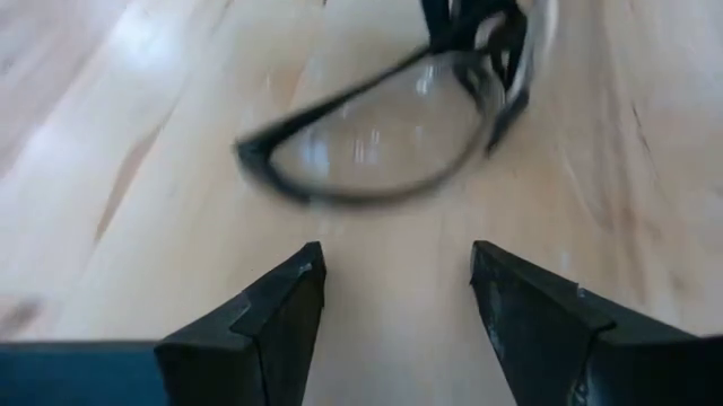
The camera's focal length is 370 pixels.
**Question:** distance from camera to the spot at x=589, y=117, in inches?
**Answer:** approx. 5.3in

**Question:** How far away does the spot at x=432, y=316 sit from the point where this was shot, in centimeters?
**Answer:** approx. 10.1cm

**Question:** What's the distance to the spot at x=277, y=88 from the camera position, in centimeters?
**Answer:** approx. 14.1cm

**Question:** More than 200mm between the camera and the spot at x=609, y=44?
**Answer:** no

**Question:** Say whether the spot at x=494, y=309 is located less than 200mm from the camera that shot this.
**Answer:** yes

